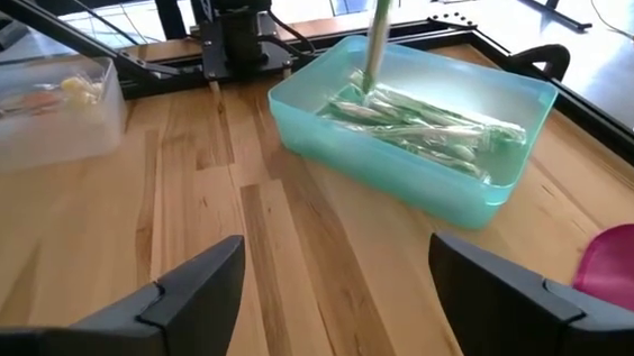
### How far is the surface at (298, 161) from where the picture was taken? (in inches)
About 16.1 in from the camera.

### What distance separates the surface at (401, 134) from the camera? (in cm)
It's 39.2 cm away.

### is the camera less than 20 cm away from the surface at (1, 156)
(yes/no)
No

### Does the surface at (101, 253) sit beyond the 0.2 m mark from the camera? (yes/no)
Yes

